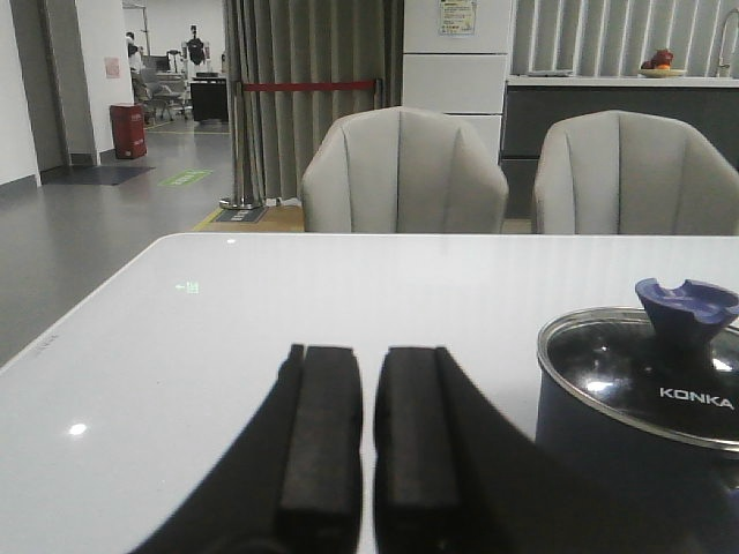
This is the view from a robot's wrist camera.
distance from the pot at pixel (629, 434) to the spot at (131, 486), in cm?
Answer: My estimate is 31.4 cm.
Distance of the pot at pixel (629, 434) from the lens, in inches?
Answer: The depth is 12.0 in.
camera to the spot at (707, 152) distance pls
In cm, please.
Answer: Maybe 129.6 cm.
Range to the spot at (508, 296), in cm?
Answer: The depth is 69.6 cm.
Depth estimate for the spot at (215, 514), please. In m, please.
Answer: Around 0.070 m.
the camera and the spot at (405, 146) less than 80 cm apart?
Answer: no
